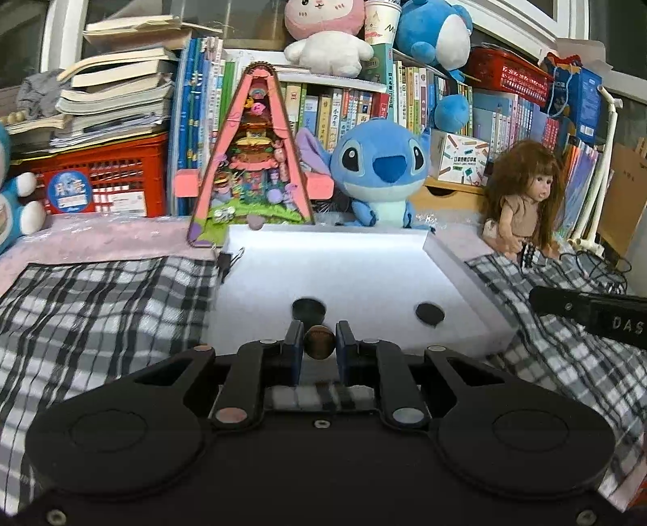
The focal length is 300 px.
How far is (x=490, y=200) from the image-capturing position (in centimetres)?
52.8

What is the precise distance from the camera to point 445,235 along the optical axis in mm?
502

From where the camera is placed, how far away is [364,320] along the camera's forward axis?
0.970ft

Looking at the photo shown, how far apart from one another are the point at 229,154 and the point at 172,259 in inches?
5.84

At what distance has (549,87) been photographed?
1.732 feet

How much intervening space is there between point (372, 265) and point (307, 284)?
9.7 centimetres

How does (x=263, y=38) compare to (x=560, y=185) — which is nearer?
(x=560, y=185)

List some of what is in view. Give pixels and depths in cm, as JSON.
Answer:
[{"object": "white foam board", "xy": [344, 266], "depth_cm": 37.1}, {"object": "blue Stitch plush", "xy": [380, 170], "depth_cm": 38.3}, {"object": "red crate", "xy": [108, 178], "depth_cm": 38.3}, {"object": "black-and-white plaid cloth", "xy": [101, 299], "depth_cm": 25.5}, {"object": "pink triangular toy house", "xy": [253, 161], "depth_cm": 36.3}, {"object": "black binder clip", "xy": [228, 261], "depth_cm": 30.6}]

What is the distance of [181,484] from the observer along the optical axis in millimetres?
37

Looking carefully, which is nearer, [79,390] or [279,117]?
[79,390]

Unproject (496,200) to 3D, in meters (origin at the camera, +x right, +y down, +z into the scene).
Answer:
(0.343, -0.107, 0.514)

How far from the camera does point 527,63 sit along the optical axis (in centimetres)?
45.3

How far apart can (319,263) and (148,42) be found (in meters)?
0.434

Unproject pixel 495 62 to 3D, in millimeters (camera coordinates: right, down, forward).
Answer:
(374, -415, 471)

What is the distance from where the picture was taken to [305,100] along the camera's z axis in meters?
0.471

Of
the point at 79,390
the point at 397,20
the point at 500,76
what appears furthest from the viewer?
the point at 500,76

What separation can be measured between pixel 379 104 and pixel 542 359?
0.440m

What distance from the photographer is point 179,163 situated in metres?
0.422
